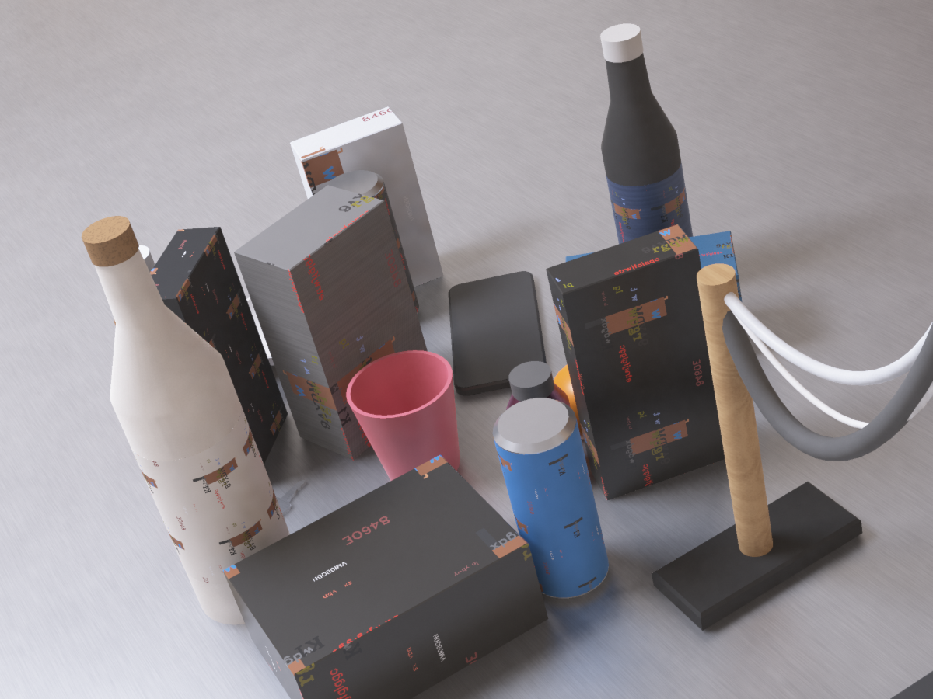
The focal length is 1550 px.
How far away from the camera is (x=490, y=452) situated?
1.165m

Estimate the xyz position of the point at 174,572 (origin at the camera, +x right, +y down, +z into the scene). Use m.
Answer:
(-0.213, 0.162, 1.133)

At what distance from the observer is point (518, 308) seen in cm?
129.7

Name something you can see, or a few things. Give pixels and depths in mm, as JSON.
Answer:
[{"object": "box", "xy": [330, 307], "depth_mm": 1130}, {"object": "cup", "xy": [402, 394], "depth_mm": 1168}]

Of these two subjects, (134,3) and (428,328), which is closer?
(428,328)

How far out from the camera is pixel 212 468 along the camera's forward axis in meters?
0.997

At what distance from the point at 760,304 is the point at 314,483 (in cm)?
38.1

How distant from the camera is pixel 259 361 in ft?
3.976

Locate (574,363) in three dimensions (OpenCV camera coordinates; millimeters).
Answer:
(72, 9, 1036)

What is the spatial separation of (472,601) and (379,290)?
28.8 centimetres

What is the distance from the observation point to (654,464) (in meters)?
1.087

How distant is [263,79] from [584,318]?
2.994ft

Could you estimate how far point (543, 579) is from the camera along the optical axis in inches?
39.98

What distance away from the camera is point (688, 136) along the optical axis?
4.879ft

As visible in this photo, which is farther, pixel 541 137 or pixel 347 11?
pixel 347 11

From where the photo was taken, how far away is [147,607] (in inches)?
43.60

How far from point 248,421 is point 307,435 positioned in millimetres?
54

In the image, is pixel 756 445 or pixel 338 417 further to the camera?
pixel 338 417
